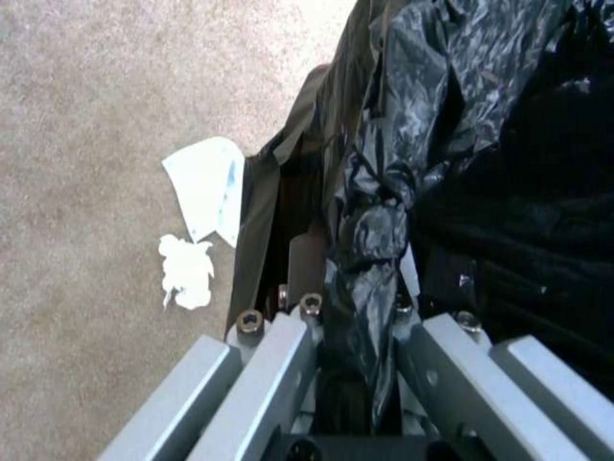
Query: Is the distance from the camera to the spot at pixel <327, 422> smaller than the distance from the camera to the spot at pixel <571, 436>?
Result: No.
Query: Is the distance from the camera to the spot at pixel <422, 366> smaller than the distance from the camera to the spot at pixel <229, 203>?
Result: Yes.
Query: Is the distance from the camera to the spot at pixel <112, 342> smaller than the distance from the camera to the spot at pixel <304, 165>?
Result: No.
